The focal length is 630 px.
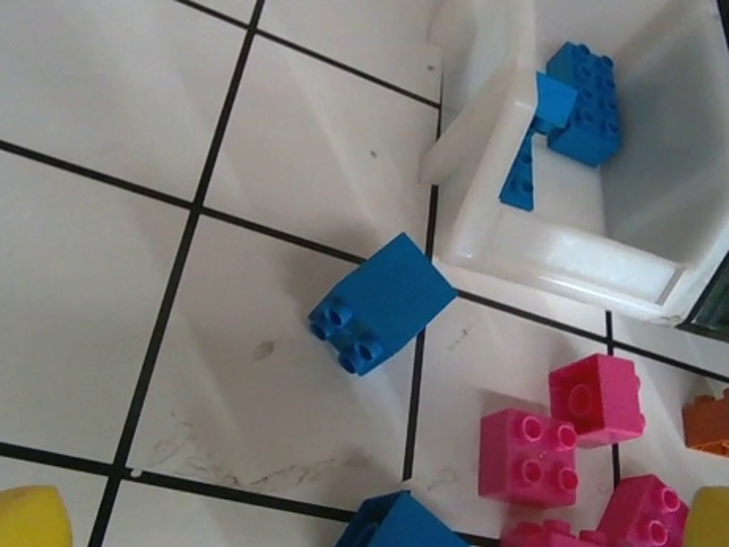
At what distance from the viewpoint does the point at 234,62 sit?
27.6 cm

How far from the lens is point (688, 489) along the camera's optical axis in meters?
0.28

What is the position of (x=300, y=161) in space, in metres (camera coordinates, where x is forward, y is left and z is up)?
(0.269, 0.027, 0.048)

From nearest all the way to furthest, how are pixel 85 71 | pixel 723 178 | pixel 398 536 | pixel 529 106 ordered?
pixel 398 536 < pixel 529 106 < pixel 85 71 < pixel 723 178

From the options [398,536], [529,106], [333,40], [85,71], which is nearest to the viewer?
[398,536]

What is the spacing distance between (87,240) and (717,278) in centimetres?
25.6

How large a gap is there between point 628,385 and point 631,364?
1.0 centimetres

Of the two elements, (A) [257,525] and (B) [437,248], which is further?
(B) [437,248]

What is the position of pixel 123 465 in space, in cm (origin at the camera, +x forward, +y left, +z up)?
(19.4, 7.6, -6.1)

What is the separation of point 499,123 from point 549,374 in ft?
0.38

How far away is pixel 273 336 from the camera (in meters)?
0.23

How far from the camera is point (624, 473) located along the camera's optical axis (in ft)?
0.88

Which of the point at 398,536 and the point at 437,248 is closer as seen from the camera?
the point at 398,536

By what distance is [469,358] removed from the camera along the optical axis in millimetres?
262

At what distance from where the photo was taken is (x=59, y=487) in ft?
0.61

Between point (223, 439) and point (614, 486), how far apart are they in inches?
6.63

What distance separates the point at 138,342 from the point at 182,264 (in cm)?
3.4

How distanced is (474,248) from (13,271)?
0.532 feet

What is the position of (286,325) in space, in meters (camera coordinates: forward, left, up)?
(0.235, 0.029, -0.020)

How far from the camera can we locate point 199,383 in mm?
214

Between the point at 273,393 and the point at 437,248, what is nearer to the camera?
the point at 273,393

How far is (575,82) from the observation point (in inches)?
13.11

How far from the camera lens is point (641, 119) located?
1.065ft
